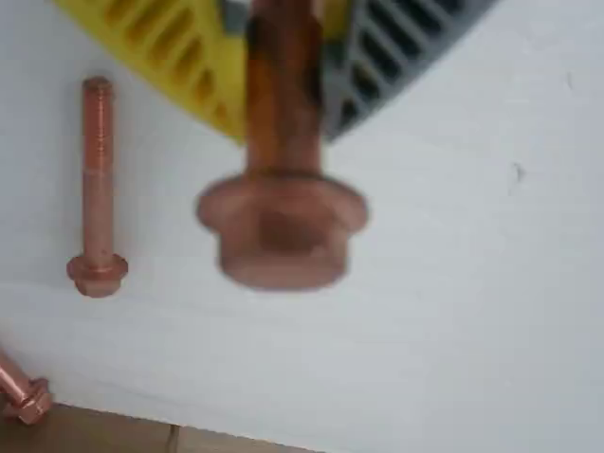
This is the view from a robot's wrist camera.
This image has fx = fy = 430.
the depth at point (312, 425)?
8 inches
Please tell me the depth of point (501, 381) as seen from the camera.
8 inches
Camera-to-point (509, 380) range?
8 inches
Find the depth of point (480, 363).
8 inches
